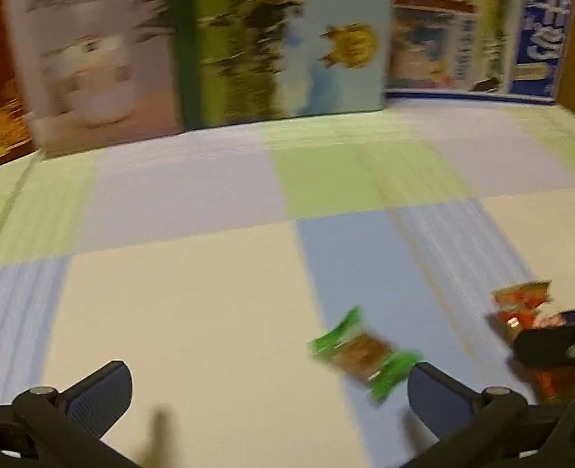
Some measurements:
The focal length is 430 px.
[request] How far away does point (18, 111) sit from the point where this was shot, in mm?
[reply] 320 millimeters
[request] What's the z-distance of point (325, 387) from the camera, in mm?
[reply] 184 millimeters
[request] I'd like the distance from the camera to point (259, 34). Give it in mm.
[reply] 336 millimeters
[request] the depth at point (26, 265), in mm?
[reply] 237 millimeters
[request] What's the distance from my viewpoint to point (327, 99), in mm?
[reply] 394 millimeters
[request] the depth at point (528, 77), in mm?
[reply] 457 millimeters
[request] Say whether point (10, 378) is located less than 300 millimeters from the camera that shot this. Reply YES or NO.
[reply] YES
